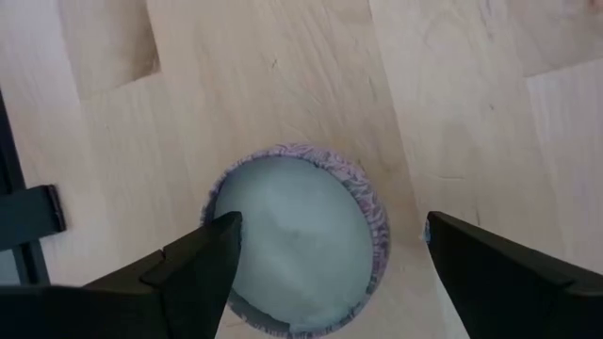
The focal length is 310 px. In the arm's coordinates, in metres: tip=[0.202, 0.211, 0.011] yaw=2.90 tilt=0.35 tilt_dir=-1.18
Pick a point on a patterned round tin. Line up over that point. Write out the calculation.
Patterned round tin: at (297, 239)
Spot straight below the gripper: (333, 223)
Gap right in the picture ≈ -0.010 m
Gap up in the picture ≈ -0.001 m
Picture right, in the arm's axes = (cos(yaw), sin(yaw)) = (cos(2.90), sin(2.90)) = (-0.971, 0.239)
Picture up, in the arm's axes = (-sin(yaw), cos(yaw)) = (-0.239, -0.971)
Move = gap right × picture right + gap up × picture up = -0.010 × (-0.971, 0.239) + (-0.001) × (-0.239, -0.971) = (0.010, -0.001) m
Goal = tip + move = (0.202, 0.211) + (0.010, -0.001) = (0.212, 0.210) m
Distance to move = √(0.010² + (-0.001)²) = 0.010 m
Already lined up (within 0.02 m)? 0.010 < 0.02, so yes
